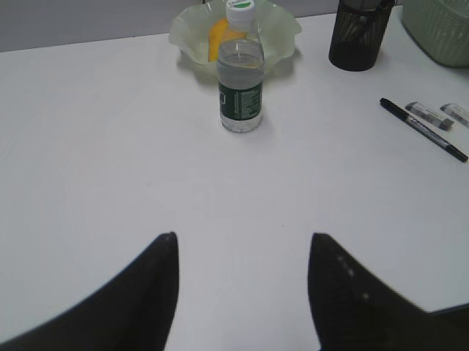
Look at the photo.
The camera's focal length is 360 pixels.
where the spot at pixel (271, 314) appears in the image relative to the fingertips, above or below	below
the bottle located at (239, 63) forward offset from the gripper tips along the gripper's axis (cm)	33.7
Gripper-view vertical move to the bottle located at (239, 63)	up
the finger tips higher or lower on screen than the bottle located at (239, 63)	lower
